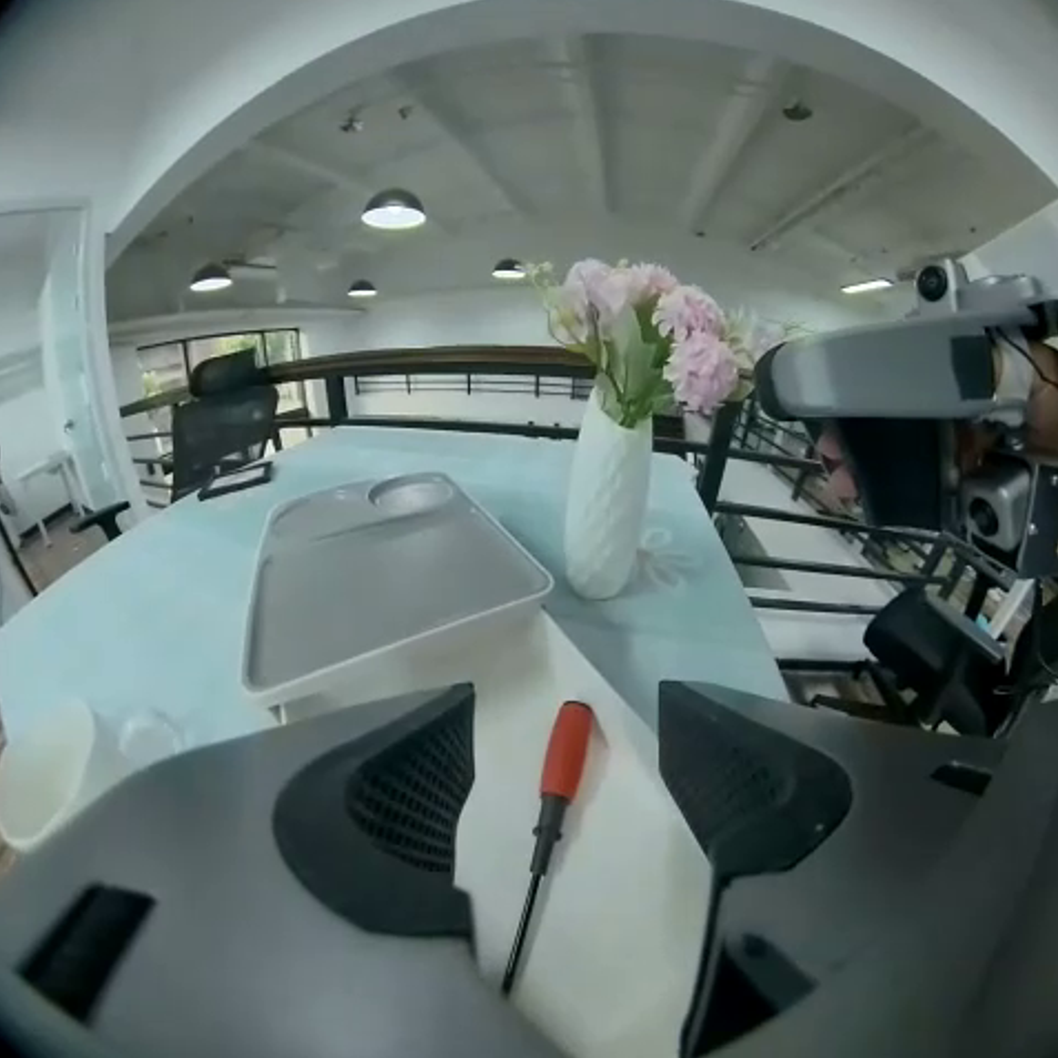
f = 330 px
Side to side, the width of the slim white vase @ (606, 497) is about 6.8cm.
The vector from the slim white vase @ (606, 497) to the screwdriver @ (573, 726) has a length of 17.5cm.
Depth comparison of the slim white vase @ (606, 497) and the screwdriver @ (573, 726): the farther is the slim white vase.
